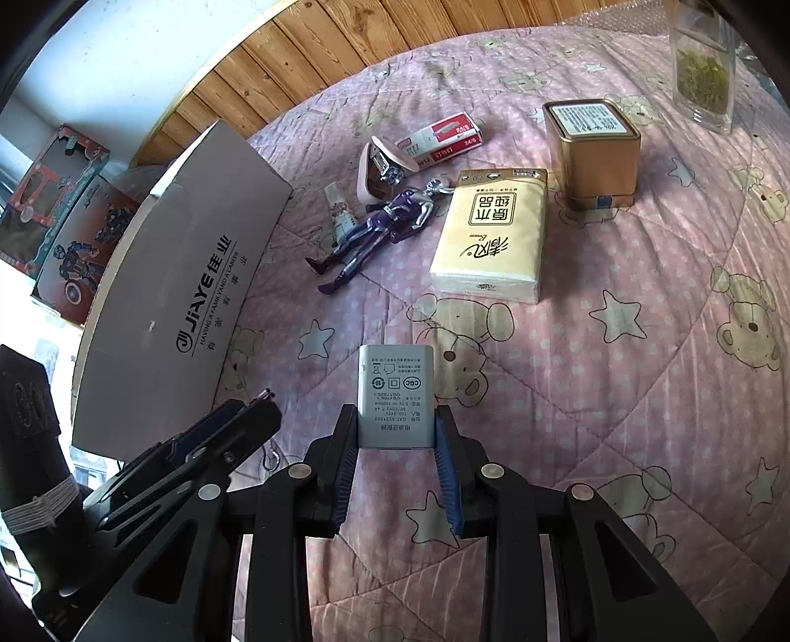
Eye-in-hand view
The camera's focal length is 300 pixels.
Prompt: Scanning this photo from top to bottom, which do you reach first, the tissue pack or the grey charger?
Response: the tissue pack

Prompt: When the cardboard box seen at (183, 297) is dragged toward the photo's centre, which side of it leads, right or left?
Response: right

